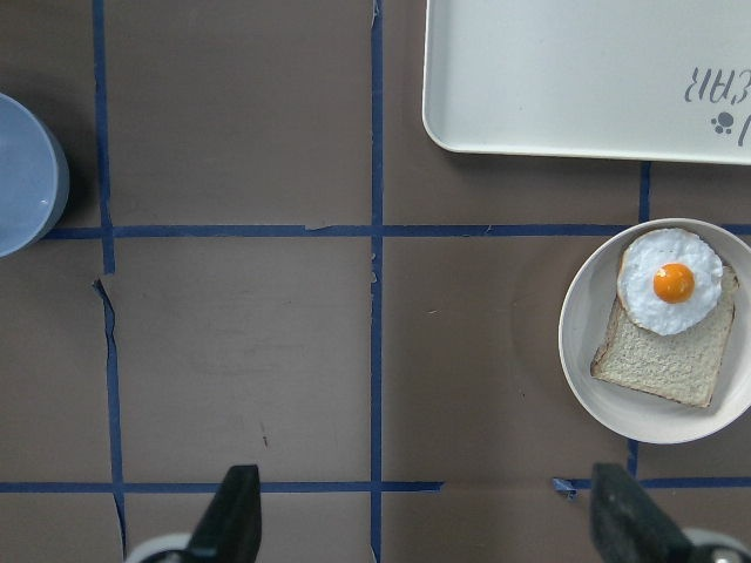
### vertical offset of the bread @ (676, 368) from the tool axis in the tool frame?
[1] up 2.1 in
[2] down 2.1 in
2

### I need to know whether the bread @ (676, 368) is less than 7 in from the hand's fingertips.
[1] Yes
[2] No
2

